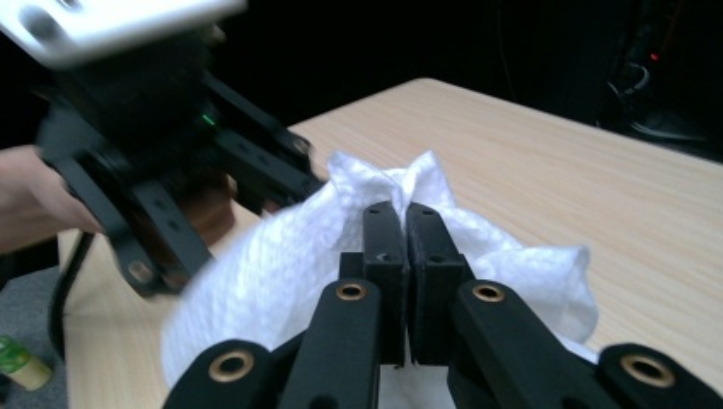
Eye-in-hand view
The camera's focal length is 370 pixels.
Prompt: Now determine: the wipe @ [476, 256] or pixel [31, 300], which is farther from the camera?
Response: pixel [31, 300]

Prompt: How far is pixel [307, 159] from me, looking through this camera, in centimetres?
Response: 16.9

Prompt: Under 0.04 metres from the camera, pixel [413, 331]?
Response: no

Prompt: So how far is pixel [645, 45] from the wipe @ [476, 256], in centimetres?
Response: 184.3

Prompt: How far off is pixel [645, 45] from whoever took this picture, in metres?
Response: 1.449

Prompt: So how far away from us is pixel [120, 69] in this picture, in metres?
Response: 0.113

